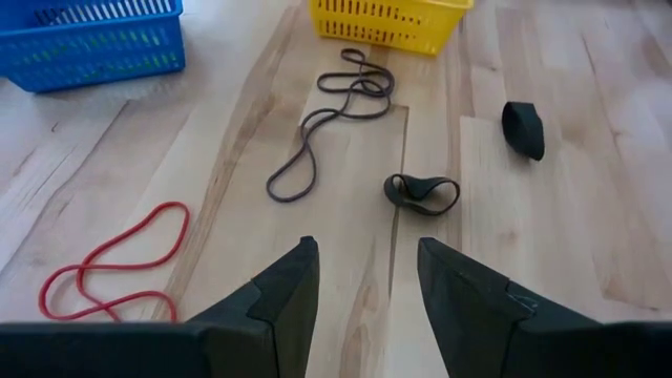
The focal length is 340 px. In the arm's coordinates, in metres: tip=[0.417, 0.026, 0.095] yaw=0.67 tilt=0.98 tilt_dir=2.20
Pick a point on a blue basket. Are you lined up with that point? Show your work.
Blue basket: at (76, 42)
Going straight down, the gripper lands at: (347, 331)
Error right in the picture ≈ -0.202 m
Error up in the picture ≈ 0.184 m
Picture right, in the arm's axes = (cos(yaw), sin(yaw)) = (cos(0.67), sin(0.67)) = (0.784, 0.621)
Picture up, in the arm's axes = (-sin(yaw), cos(yaw)) = (-0.621, 0.784)
Move = error right · picture right + error up · picture up = -0.202 · (0.784, 0.621) + 0.184 · (-0.621, 0.784) = (-0.273, 0.019) m
Target = tip + move = (0.417, 0.026) + (-0.273, 0.019) = (0.144, 0.045) m
Distance to move = √((-0.273)² + 0.019²) = 0.274 m
Lined up (within 0.02 m)? 0.274 ≥ 0.02, so no
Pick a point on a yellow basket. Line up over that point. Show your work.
Yellow basket: at (410, 25)
Going straight down, the gripper lands at: (347, 331)
Error right in the picture ≈ 0.056 m
Error up in the picture ≈ 0.254 m
Picture right, in the arm's axes = (cos(yaw), sin(yaw)) = (cos(0.67), sin(0.67)) = (0.784, 0.621)
Picture up, in the arm's axes = (-sin(yaw), cos(yaw)) = (-0.621, 0.784)
Move = error right · picture right + error up · picture up = 0.056 · (0.784, 0.621) + 0.254 · (-0.621, 0.784) = (-0.114, 0.234) m
Target = tip + move = (0.417, 0.026) + (-0.114, 0.234) = (0.303, 0.260) m
Distance to move = √((-0.114)² + 0.234²) = 0.260 m
Already lined up (within 0.02 m)? 0.260 ≥ 0.02, so no
